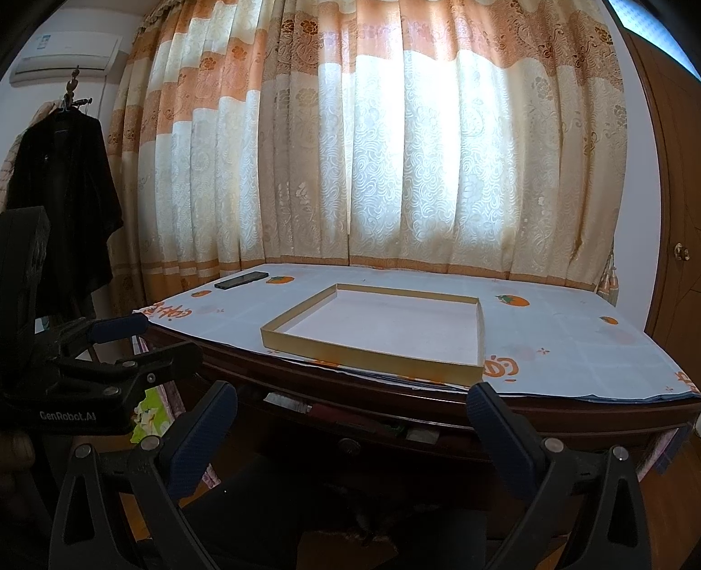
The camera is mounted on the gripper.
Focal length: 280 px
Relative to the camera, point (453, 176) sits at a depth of 28.0 in.
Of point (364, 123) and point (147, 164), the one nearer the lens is point (364, 123).
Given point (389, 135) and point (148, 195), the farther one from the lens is point (148, 195).
